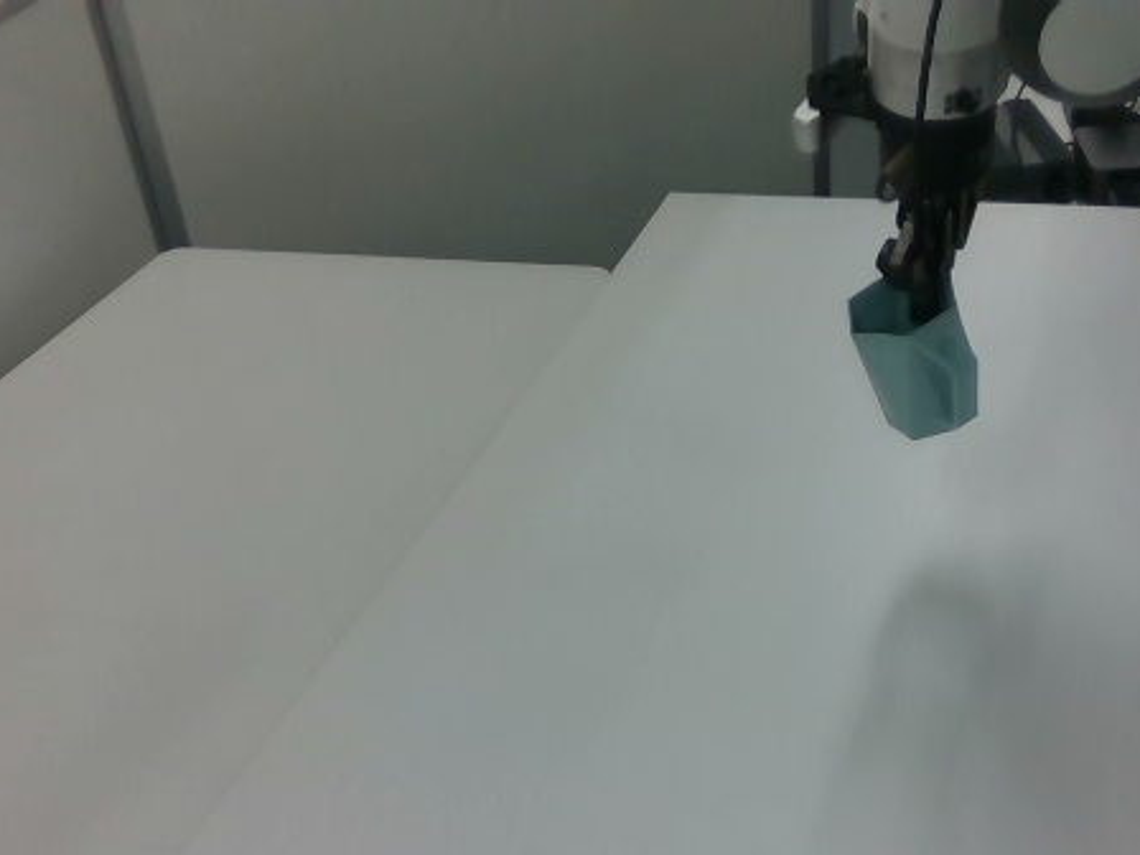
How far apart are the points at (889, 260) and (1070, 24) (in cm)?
24.4
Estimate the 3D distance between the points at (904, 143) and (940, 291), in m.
0.150
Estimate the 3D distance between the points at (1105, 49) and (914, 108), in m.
0.165
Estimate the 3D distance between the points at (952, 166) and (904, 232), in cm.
5.6
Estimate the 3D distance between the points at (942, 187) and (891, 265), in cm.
6.3
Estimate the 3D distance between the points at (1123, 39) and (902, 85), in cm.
17.2
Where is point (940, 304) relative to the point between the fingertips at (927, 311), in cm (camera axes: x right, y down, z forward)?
0.8, -0.4, -0.7
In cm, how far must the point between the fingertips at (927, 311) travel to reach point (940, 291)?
2.0
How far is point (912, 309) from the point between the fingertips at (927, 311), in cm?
2.1
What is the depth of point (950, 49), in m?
0.954
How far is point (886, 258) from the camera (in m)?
1.063
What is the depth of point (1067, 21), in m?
0.838
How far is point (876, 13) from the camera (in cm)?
97.8
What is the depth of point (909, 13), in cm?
94.9
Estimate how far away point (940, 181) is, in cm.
103.1
